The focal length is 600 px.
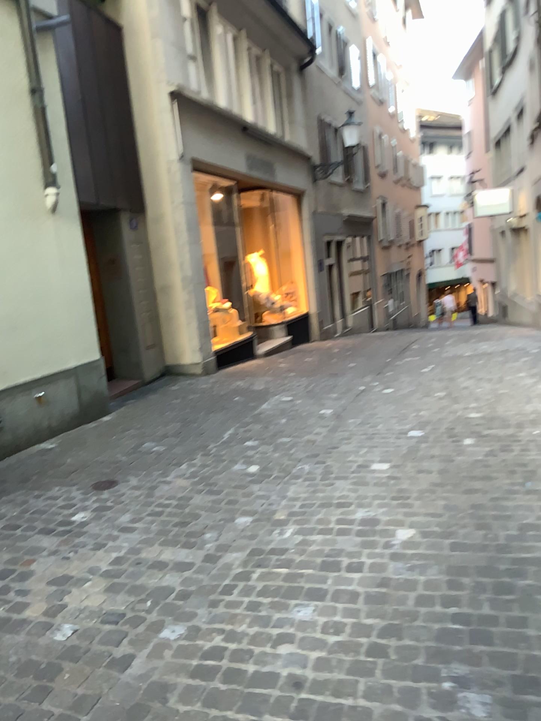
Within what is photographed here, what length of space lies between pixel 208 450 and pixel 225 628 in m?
2.21

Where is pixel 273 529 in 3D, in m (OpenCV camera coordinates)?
(0.02, 0.89, 3.03)

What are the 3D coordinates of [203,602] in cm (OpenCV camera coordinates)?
(-27, 100, 241)

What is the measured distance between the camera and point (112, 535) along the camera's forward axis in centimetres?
310

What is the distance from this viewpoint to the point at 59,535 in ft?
10.3

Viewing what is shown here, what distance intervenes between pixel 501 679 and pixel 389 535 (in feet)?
3.32

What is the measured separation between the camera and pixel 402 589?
2.34m

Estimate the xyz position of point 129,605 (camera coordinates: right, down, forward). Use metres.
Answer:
(-0.57, 1.03, 2.44)

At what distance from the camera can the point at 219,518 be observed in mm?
3232

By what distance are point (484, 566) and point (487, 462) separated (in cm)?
125

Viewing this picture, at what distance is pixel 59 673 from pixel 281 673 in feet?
2.54

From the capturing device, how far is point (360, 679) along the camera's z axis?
188cm

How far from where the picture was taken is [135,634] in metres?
2.25

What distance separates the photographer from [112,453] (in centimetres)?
444

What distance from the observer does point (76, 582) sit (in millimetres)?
2641

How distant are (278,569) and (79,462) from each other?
2185 millimetres

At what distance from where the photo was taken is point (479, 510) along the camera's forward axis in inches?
116
